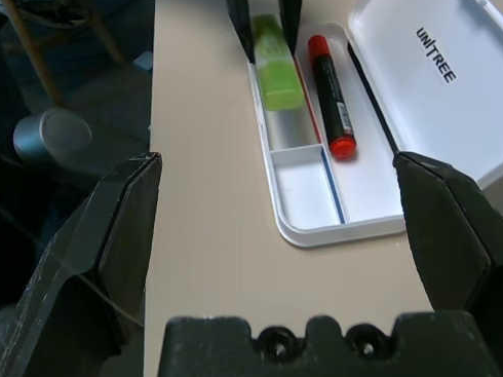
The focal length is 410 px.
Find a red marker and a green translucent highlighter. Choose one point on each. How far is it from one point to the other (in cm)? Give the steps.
Red marker: at (342, 144), depth ≈ 26.7 cm
Green translucent highlighter: at (280, 87), depth ≈ 25.6 cm
Difference across the image ≈ 5.5 cm
Depth difference = 26.7 - 25.6 = 1.1 cm
Total distance = √(difference across the image² + depth difference²) = √(5.5² + 1.1²) = 5.6 cm
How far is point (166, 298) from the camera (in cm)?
22.6
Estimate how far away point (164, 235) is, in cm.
25.2
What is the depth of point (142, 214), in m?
0.101
